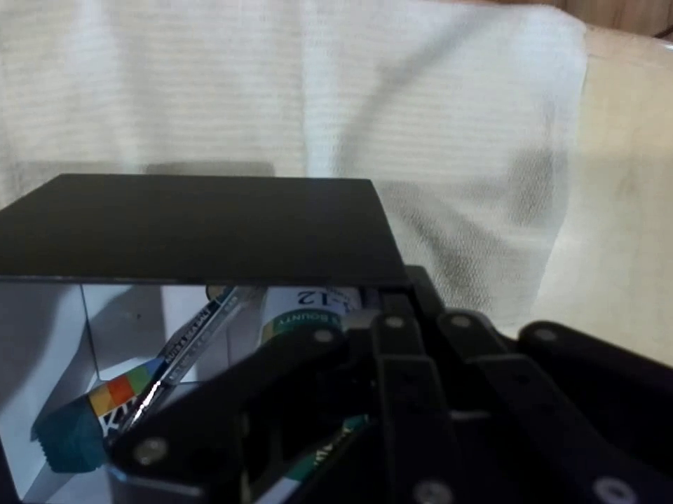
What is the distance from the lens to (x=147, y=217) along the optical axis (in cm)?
18.4

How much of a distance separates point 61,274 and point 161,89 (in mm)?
180

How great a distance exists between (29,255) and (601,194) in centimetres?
35.1

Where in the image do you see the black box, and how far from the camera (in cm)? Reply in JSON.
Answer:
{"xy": [158, 227], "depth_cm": 17.5}

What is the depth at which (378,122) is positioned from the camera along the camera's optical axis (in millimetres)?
315

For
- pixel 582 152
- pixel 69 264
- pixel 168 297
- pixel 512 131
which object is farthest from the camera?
pixel 582 152

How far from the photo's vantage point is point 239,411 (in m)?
0.093

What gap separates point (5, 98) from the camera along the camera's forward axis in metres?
0.271

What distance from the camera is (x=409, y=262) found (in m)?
0.335

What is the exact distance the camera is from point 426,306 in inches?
5.59

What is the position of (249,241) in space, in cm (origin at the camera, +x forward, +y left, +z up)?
(16.8, 2.9, 0.3)

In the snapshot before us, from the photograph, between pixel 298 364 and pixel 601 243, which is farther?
pixel 601 243

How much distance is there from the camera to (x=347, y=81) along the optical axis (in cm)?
30.8

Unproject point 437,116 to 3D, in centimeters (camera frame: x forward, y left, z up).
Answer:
(32.3, -6.2, 8.4)

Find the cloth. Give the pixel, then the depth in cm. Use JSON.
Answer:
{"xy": [179, 84], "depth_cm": 28.9}

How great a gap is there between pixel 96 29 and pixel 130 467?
0.271 metres

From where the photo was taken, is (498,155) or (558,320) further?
(558,320)

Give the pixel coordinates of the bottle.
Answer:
(308,306)

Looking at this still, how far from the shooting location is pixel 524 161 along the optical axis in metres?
0.336

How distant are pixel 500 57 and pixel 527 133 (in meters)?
0.050
